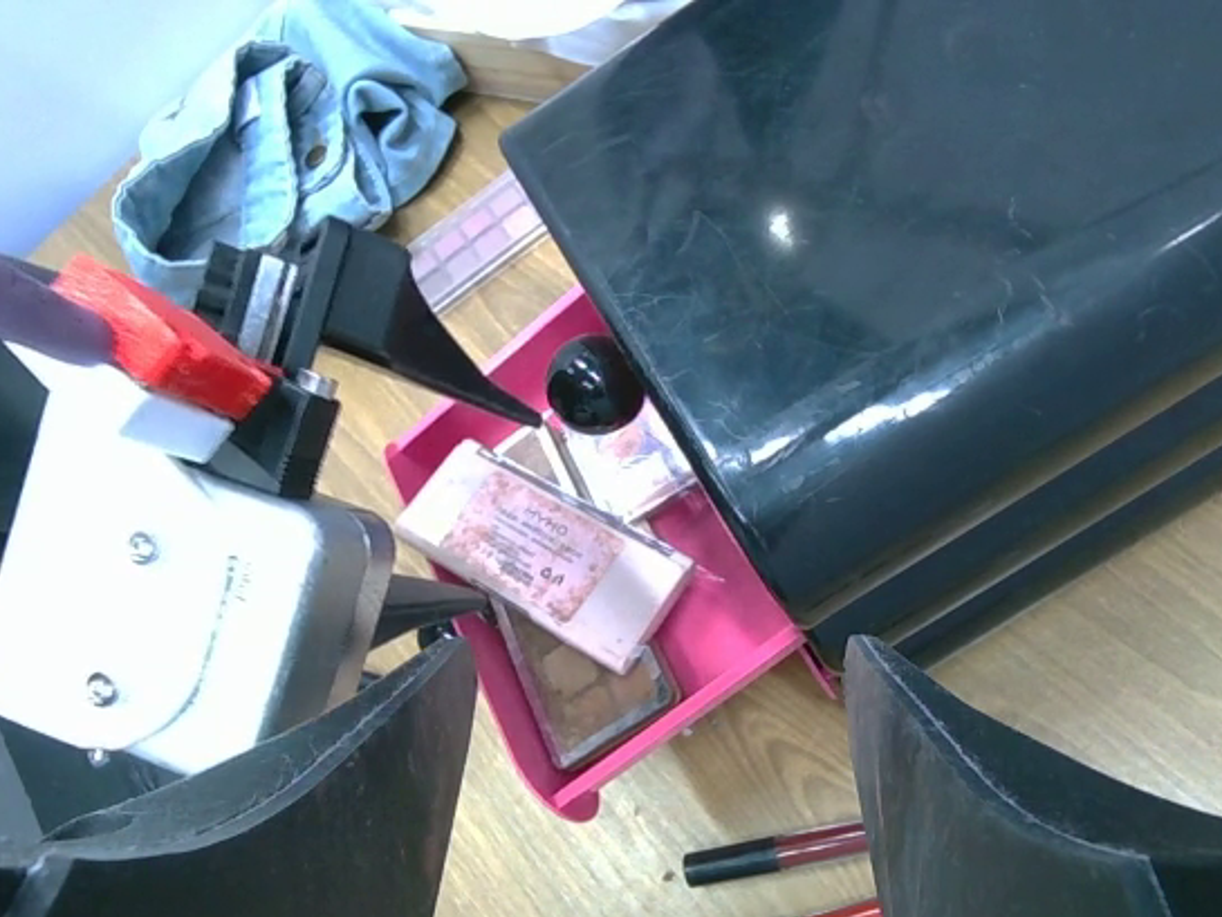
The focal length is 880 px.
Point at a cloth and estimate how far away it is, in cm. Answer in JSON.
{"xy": [319, 122], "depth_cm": 53.2}
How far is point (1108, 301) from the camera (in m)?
0.199
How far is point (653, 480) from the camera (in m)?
0.327
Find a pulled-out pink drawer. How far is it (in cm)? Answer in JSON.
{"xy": [727, 628], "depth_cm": 31.3}
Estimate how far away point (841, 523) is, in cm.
20.6
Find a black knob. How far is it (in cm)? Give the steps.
Position in the image: (593, 391)
Endpoints: (567, 343), (615, 429)
Apparent size = sqrt((615 - 567)^2 + (429 - 343)^2) = 98 px
Real size: about 3.0 cm
Depth = focal length * real size / apparent size = 880 * 3.0 / 98 = 26.9 cm
